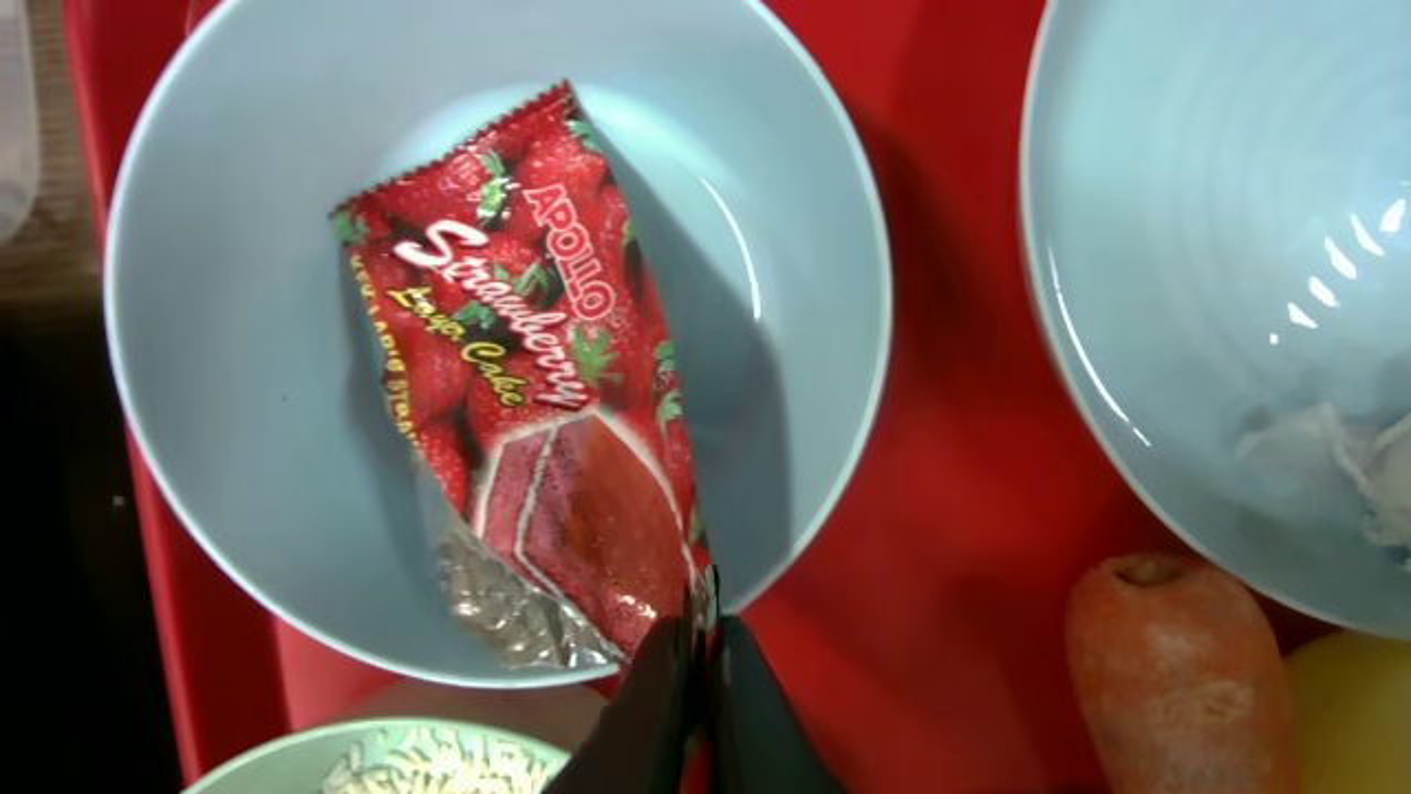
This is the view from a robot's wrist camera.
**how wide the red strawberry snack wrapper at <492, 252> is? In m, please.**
0.051 metres.

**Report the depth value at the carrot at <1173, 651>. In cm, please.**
12.8 centimetres.

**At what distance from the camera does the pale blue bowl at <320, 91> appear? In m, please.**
0.124 metres.

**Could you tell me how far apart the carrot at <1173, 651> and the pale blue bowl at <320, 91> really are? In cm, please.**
18.2 centimetres.

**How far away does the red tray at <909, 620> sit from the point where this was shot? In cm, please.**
16.1 centimetres.

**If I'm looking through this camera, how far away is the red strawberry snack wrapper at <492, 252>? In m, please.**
0.136 metres.

